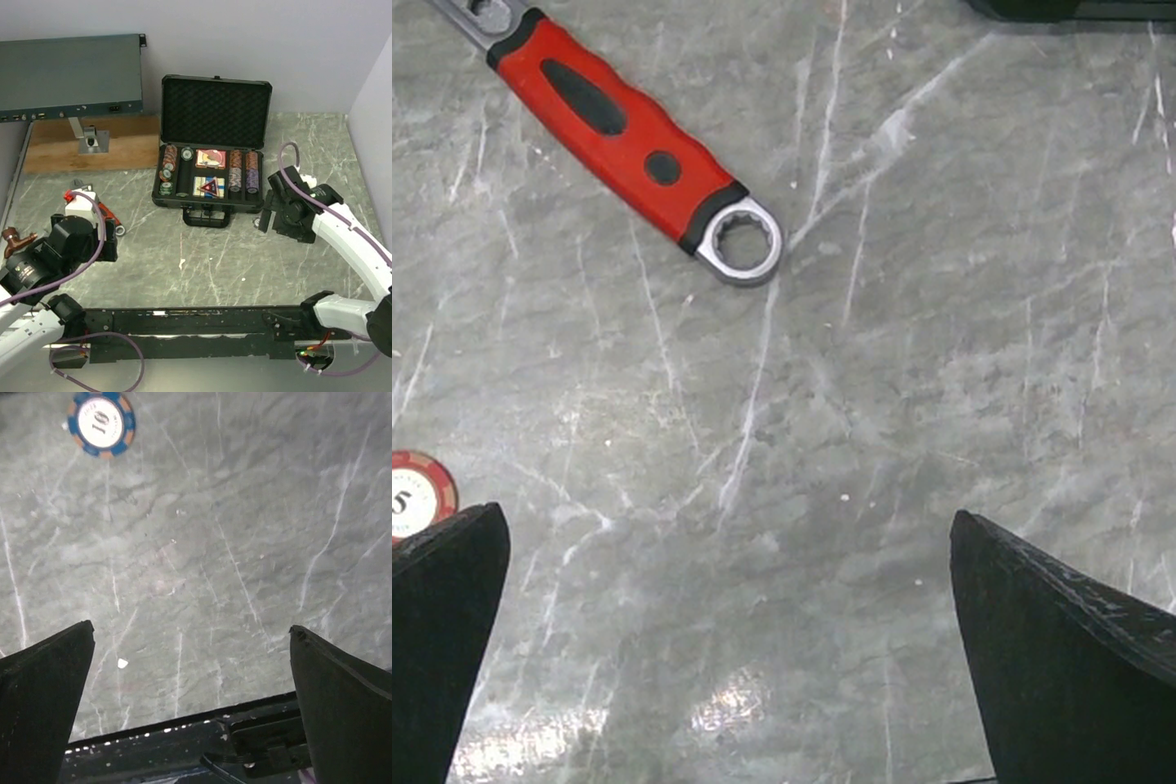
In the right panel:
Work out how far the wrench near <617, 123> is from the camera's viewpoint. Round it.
29 cm
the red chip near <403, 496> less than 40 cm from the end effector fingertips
yes
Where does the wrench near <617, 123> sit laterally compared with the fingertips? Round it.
left 5 cm
